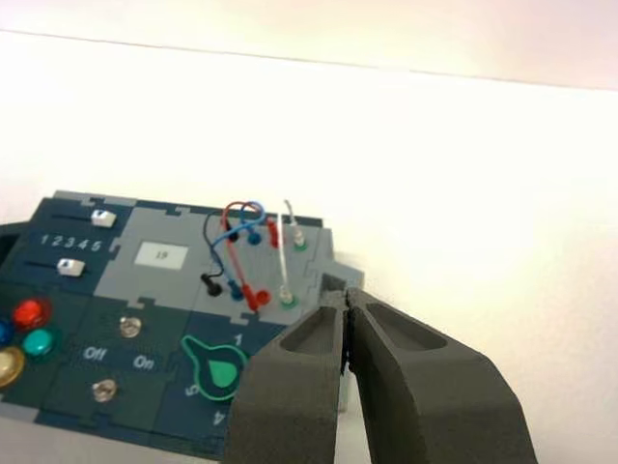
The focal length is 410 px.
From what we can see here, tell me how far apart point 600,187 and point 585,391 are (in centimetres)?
23.9

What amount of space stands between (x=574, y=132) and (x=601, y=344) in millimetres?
271

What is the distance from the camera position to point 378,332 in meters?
0.097

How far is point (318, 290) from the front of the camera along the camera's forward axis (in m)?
0.365

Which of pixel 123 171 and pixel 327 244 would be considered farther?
pixel 123 171

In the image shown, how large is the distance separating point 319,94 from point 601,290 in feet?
1.364

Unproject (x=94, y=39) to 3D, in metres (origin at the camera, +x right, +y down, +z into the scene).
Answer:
(-0.357, -0.322, 0.690)

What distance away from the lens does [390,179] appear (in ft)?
1.604

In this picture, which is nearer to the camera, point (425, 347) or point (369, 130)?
point (425, 347)

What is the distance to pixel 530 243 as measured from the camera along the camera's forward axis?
42.8 centimetres

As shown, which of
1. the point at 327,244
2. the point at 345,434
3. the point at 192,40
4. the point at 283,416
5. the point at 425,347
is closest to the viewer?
the point at 283,416

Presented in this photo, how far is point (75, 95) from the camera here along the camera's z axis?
2.061 feet

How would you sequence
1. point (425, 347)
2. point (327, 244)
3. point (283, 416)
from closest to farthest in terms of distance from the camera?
point (283, 416) → point (425, 347) → point (327, 244)

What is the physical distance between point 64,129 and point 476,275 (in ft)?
1.907

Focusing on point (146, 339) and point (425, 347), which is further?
point (146, 339)

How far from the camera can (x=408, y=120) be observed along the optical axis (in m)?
0.537

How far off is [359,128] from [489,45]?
0.647 ft

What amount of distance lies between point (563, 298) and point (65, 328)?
470 mm

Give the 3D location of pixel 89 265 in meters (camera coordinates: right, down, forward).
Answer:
(-0.213, 0.032, 0.405)

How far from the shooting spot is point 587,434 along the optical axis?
33.2cm

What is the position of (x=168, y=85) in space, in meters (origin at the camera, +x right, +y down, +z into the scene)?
(-0.209, -0.219, 0.618)

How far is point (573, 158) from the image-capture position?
1.576 ft

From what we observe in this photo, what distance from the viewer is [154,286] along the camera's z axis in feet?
1.265
